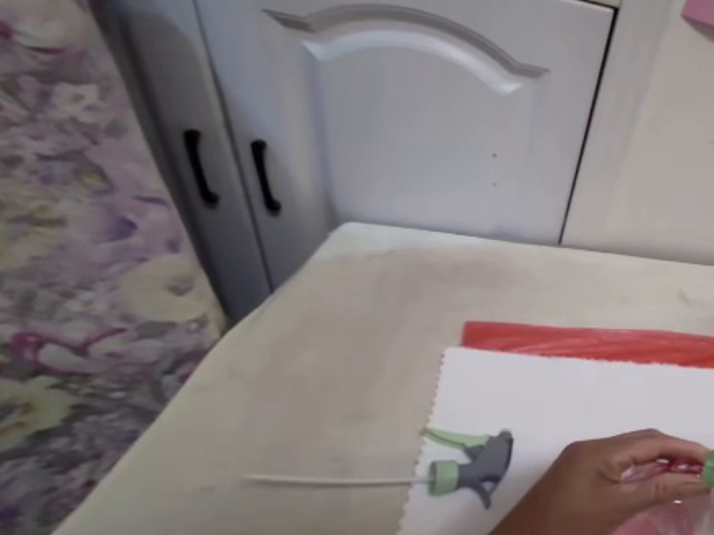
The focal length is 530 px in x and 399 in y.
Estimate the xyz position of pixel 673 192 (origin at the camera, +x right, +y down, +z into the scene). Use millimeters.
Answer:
(418, -161, 702)

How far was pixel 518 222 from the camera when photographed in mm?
812

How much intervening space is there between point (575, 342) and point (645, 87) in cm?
44.2

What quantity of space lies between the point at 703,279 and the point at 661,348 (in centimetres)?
23.3

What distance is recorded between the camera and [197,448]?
0.497m

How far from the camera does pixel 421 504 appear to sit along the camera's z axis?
0.404m

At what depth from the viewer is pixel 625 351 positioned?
537 millimetres

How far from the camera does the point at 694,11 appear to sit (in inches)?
21.37

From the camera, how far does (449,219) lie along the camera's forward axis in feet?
2.754

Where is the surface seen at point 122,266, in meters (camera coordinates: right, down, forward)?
(-0.152, 0.003, 0.543)

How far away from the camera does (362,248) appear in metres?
0.774

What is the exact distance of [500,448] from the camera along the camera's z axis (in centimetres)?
42.6

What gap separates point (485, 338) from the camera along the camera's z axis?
572 millimetres

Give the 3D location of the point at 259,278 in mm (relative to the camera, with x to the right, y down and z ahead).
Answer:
(-134, 25, 1022)
